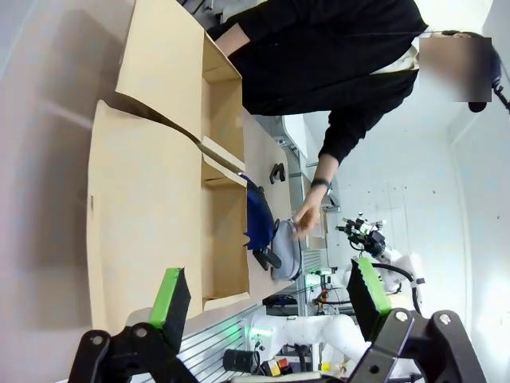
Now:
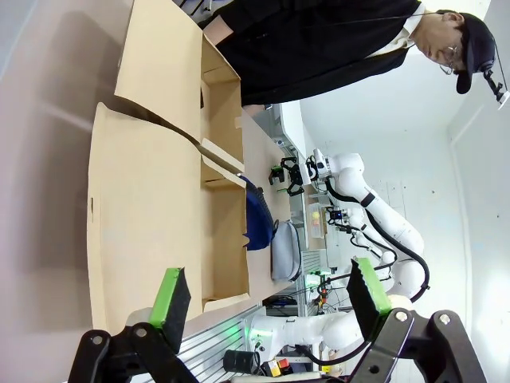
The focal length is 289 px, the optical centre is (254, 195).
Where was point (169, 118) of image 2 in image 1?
[170, 116]
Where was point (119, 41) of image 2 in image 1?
[121, 40]
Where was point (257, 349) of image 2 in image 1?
[257, 348]
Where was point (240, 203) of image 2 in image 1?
[240, 202]
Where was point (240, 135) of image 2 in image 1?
[241, 134]
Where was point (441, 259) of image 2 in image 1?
[441, 260]
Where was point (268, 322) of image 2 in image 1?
[268, 322]
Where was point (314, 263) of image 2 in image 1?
[315, 263]
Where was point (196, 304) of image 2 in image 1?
[196, 303]
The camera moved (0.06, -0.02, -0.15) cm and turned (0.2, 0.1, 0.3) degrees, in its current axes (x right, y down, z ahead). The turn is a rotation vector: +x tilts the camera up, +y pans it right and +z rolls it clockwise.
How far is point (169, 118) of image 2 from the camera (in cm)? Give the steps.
Match in image 1: (170, 116)
Lens distortion: too large to triangulate
Estimated depth ≈ 37.0 cm
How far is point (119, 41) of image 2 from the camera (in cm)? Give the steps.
Match in image 1: (121, 40)
Lens distortion: too large to triangulate
Estimated depth ≈ 38.9 cm
